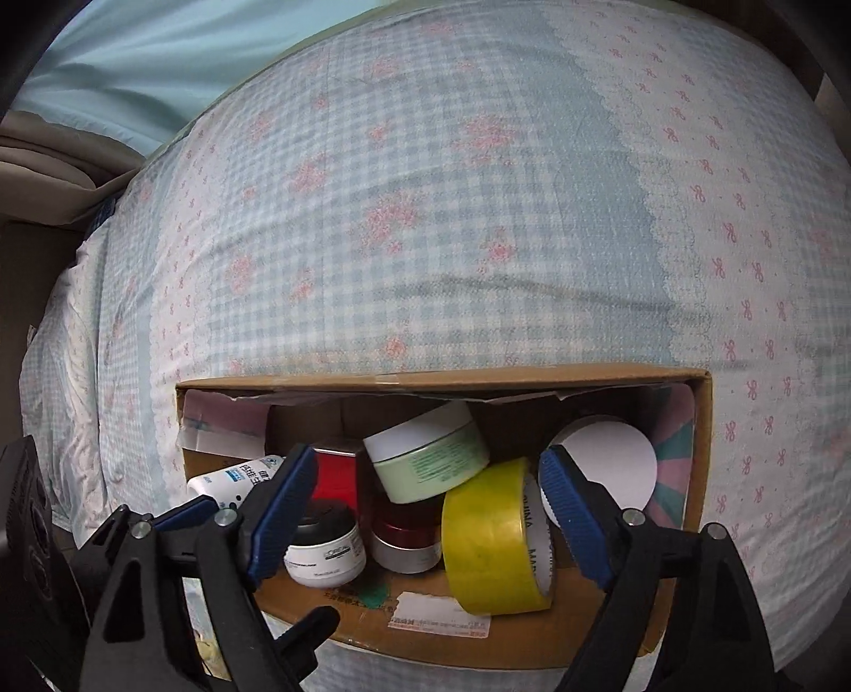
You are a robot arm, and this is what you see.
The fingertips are 4 inches off the bed.
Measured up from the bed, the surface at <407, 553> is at 2 inches.
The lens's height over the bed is 9 inches.
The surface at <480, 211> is 0 inches above the bed.
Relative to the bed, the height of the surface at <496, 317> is 0 inches.
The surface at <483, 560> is 3 inches above the bed.
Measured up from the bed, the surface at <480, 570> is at 3 inches.
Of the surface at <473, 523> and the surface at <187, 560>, the surface at <473, 523> is lower.
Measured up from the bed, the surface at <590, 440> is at 2 inches.
